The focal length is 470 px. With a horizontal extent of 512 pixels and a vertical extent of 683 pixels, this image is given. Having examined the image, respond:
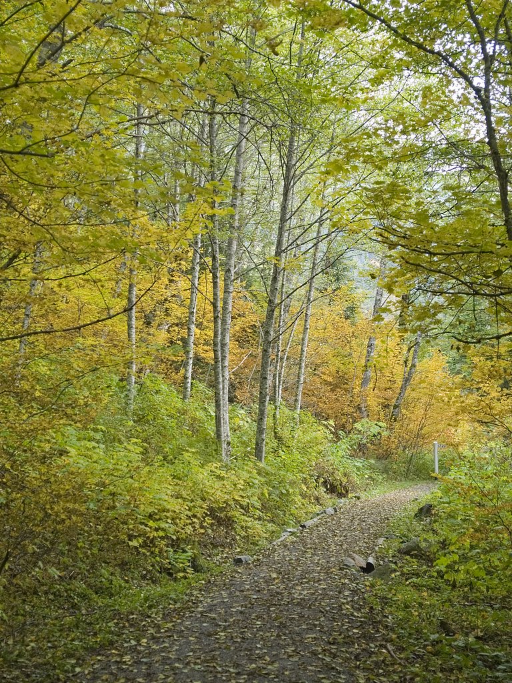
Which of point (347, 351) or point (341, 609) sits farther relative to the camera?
point (347, 351)

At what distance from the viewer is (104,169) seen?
296cm

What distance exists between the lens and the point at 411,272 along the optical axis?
3.87 meters

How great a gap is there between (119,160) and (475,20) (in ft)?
9.34

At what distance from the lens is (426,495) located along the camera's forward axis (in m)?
12.1

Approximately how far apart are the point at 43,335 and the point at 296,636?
13.0ft

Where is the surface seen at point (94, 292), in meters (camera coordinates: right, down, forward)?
(-3.58, -1.08, 10.34)

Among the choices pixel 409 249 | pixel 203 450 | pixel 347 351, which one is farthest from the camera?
pixel 347 351

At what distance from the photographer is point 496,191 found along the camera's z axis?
5.02m

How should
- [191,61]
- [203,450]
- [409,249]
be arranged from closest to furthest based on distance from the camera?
[409,249]
[191,61]
[203,450]

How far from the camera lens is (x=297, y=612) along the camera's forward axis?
473cm

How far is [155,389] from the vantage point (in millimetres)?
11281

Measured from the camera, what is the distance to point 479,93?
3.60 meters

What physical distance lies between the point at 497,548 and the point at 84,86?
6279 millimetres

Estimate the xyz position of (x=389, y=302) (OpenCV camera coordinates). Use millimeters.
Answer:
(1114, -327, 3912)

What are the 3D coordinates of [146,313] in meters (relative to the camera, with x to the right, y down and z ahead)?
(-3.34, -0.86, 14.24)

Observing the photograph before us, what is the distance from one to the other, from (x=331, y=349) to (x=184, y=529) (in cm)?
1583

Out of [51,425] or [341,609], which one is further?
[341,609]

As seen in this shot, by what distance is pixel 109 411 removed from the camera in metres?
8.34

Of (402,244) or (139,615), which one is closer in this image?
(402,244)

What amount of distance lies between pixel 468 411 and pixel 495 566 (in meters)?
1.74

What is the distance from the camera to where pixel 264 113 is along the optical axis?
291 inches

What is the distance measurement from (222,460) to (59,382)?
452cm
